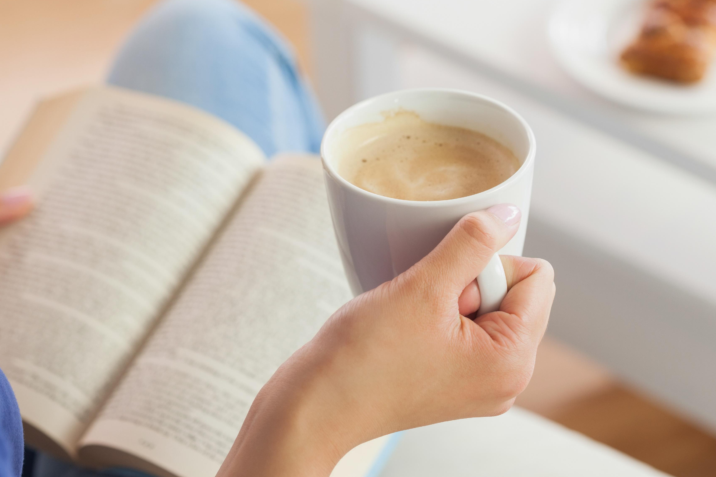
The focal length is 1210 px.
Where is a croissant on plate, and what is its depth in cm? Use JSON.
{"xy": [687, 27], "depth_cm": 80.2}
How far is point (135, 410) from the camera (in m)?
0.62
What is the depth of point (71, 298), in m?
0.68
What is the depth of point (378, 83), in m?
1.05
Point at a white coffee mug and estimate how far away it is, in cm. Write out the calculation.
Location: (423, 222)
Edge pixels: (341, 256), (519, 115)
Span in the image = √((519 - 341)² + (256 - 115)²) = 227 px
True span ≈ 10.1 cm
Depth = focal length × true span / span in the image = 1210 × 10.1 / 227 = 53.8 cm
